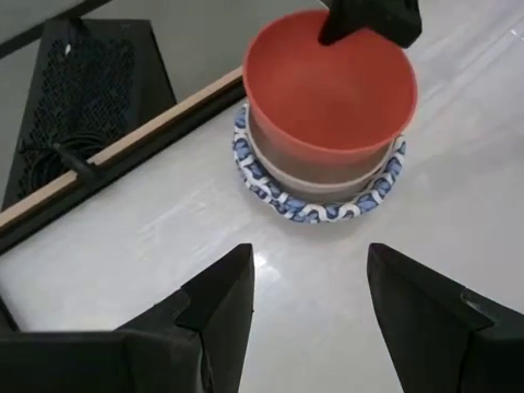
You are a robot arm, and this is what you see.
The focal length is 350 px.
fingertips → the round red bowl @ x=332, y=93 ... 0.280 m
